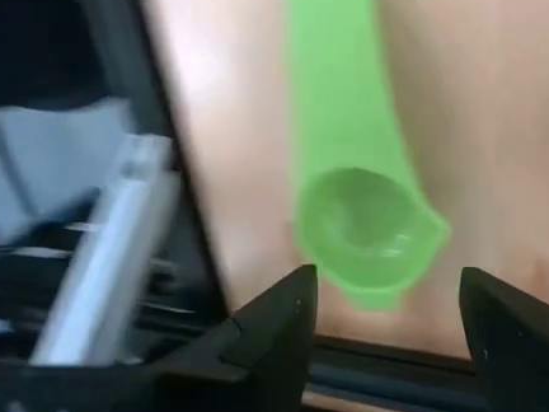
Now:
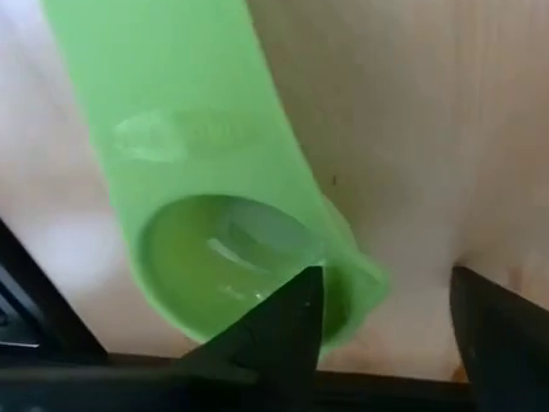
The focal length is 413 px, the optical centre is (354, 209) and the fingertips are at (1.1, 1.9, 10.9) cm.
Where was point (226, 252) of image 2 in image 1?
[338, 235]
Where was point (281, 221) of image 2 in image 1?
[383, 202]
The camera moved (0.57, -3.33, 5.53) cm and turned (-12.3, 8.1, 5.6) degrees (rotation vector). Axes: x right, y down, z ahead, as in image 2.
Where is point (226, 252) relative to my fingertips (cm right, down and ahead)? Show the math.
In image 1: (338, 235)
Lens distortion: small
With the camera's turn undone = (338, 235) rotated by (12.3, -8.1, -5.6) degrees = (277, 150)
Disparity in y = 150 − 252 = -102 px
Pixels from centre = 150 − 209 = -59 px
Depth = (focal length × move down − pixels from centre × move ahead) / disparity = (413 × (-3.33) − (-59) × 5.53) / (-102) = (-1375.29 − (-326.27)) / (-102) = -1049.02 / (-102) = 10.3 cm
Right of the camera = (x − centre x) × depth / focal length = (226 − 354) × 10.3 / 413 = -3.2 cm
Down from the camera = (y − centre y) × depth / focal length = (252 − 209) × 10.3 / 413 = 1.1 cm
From the fingertips = (right, down, depth) − fingertips = (-3.2, 1.1, 10.3) − (1.1, 1.9, 10.9) = (-4.3, -0.8, -0.6) cm
Would the fingertips close on that exact spot? maybe
